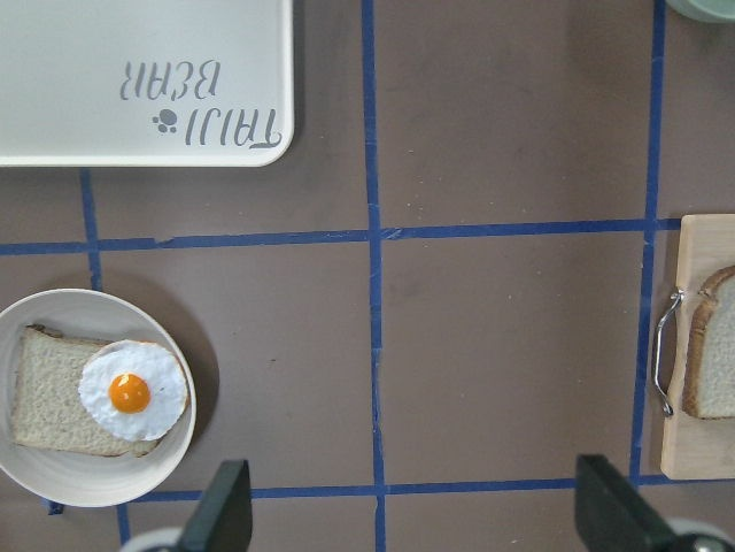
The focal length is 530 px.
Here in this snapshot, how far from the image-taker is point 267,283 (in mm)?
466

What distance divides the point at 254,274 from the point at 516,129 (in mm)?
253

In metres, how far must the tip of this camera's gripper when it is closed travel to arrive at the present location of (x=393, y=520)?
0.384

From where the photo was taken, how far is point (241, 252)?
0.462m

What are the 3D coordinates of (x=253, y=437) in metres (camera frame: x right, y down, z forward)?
(-0.107, 0.148, 0.490)

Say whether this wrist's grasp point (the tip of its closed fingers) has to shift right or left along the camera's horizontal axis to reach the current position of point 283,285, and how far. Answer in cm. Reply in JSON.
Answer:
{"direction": "left", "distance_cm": 8.8}

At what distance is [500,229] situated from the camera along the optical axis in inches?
18.01

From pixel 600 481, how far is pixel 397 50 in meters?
0.385

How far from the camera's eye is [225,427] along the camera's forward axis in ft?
1.604

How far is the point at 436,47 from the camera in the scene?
17.07 inches

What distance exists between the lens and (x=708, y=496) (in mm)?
498

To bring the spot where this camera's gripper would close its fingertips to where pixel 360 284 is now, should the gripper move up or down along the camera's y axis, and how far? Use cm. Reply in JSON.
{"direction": "up", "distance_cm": 5.0}

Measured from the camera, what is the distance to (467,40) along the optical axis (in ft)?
1.419

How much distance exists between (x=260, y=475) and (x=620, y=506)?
431 mm

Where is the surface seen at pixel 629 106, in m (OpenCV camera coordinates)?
(0.215, -0.140, 0.440)

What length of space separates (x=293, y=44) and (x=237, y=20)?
4.9cm

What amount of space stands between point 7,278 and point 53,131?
136mm

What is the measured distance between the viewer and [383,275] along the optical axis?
0.465 meters

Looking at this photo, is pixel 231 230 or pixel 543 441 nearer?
pixel 231 230

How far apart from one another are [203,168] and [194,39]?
0.102 m

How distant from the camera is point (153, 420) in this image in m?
0.460

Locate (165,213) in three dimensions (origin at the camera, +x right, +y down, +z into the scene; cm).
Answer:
(-17.4, -5.4, 45.6)

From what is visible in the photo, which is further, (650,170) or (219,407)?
(219,407)

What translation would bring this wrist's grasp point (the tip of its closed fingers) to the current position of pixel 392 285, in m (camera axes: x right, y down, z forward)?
(0.008, -0.049, 0.306)
